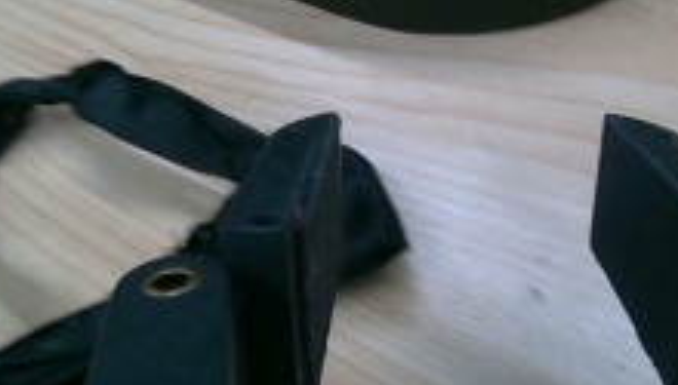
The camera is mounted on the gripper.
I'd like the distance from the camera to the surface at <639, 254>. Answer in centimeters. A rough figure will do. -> 9 cm.
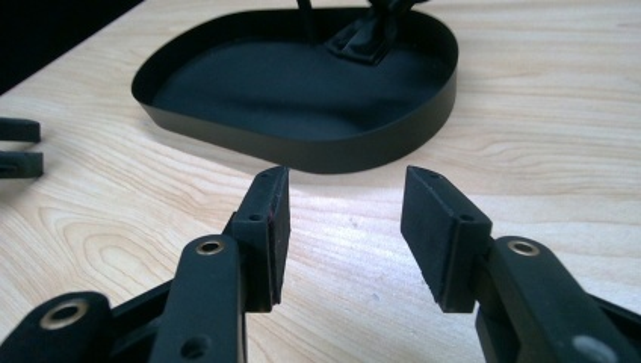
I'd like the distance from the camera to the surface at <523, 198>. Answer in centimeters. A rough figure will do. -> 16 cm.
